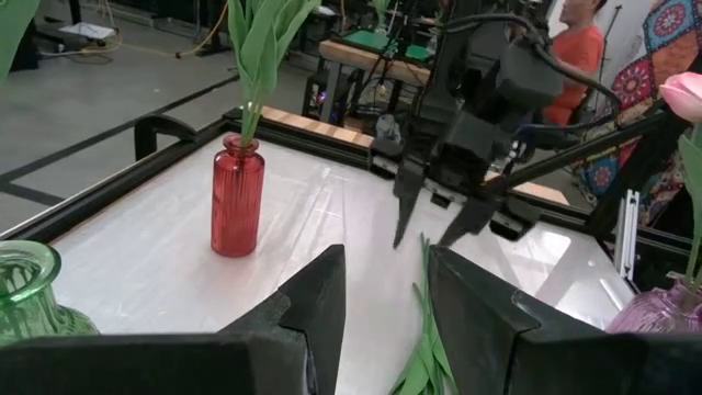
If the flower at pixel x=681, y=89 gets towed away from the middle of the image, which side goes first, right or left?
right
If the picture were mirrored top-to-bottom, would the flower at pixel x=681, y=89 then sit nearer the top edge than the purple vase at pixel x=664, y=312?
no
